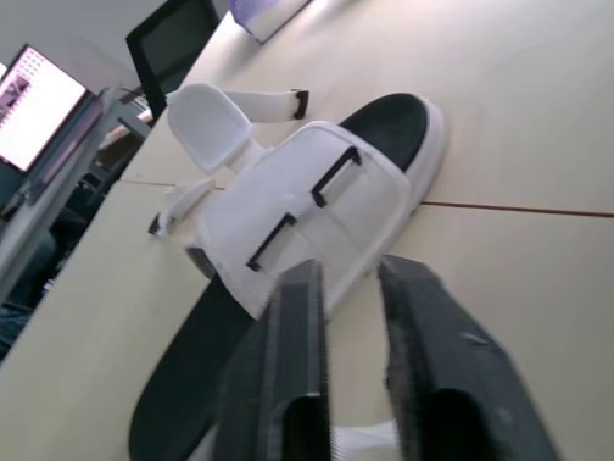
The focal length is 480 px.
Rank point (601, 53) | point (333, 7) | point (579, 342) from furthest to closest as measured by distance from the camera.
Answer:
point (333, 7), point (601, 53), point (579, 342)

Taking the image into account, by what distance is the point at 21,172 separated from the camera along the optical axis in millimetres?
1319

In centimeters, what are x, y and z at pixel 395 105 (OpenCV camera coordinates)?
(5.1, -7.2, 28.0)

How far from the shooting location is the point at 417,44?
34.5 centimetres

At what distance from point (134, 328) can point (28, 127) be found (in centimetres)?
110.8

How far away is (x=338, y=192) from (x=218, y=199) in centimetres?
7.7

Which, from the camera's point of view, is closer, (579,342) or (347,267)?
(579,342)

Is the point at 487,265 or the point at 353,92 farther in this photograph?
the point at 353,92

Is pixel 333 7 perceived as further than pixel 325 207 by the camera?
Yes

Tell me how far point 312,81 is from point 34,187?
110.5 centimetres

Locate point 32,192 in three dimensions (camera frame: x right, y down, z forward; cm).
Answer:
(-71.6, -9.9, 125.2)

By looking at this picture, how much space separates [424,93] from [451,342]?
265 millimetres

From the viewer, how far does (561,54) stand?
0.813 feet

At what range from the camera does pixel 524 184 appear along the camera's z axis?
220 mm

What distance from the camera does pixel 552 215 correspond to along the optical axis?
0.202 meters

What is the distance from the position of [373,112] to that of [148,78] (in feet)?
3.051

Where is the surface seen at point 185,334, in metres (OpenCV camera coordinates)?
(-0.075, 0.064, 0.294)

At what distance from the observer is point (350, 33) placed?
432 mm

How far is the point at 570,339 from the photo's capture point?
170mm

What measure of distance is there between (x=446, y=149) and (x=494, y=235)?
0.069 metres

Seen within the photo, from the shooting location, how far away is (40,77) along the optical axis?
1240mm

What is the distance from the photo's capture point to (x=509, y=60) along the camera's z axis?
0.270m

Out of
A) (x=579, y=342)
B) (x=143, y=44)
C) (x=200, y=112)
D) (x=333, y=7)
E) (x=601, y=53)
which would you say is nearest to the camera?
(x=579, y=342)
